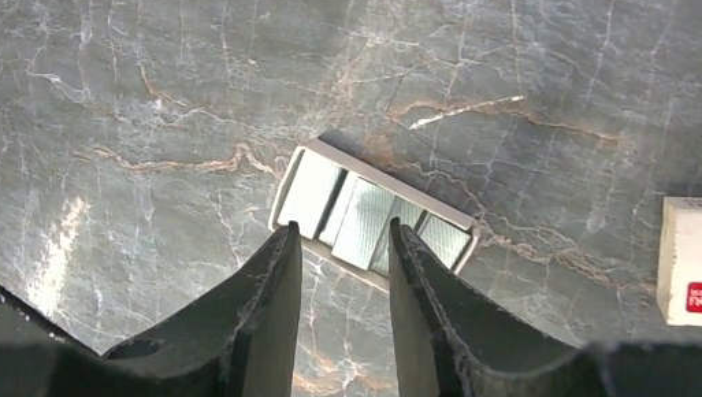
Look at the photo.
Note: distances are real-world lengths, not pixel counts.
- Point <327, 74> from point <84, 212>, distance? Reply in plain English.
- roughly 11.2cm
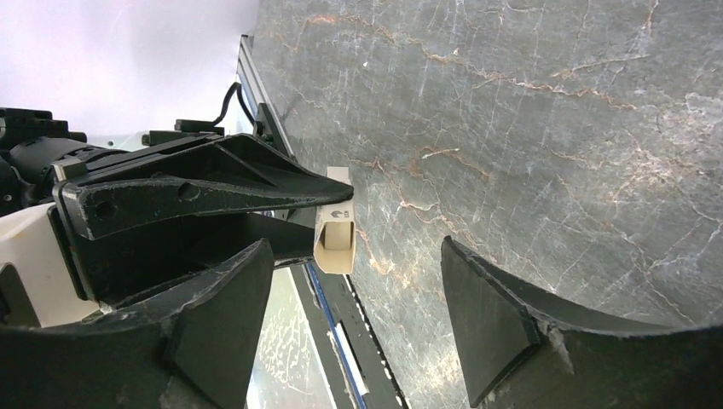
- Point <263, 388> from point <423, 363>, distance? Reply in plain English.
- roughly 48.2cm
